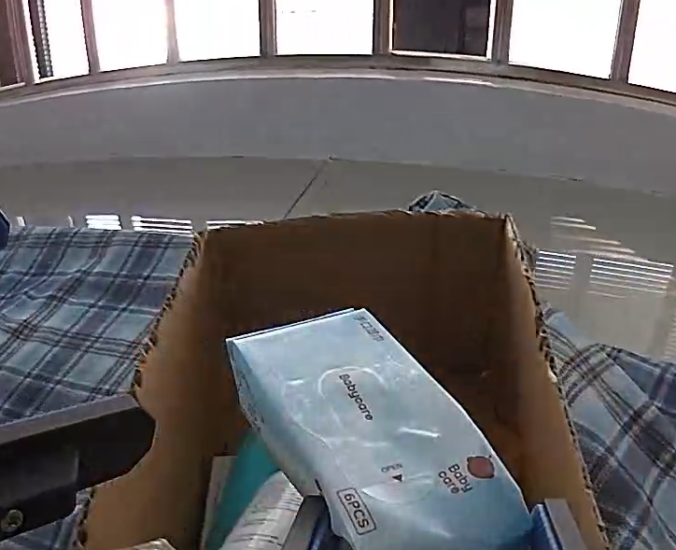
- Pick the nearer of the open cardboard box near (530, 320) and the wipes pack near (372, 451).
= wipes pack
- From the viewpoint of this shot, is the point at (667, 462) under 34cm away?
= yes
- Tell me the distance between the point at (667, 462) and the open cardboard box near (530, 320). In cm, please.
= 12.5
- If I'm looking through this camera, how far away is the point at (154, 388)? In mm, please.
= 182
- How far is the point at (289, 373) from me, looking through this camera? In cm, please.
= 13.3
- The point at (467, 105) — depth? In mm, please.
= 507
